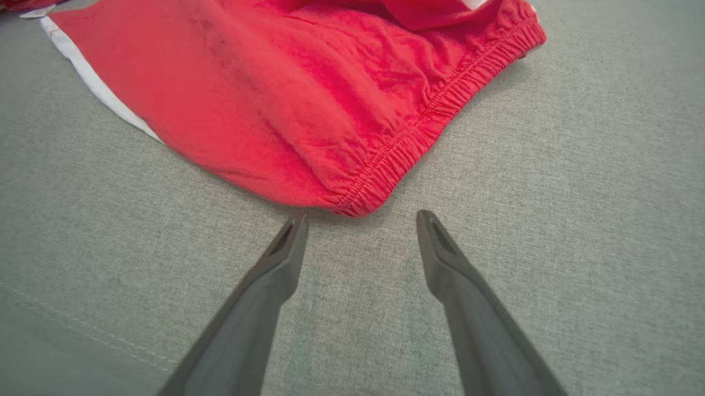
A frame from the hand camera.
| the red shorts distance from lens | 13.4 centimeters |
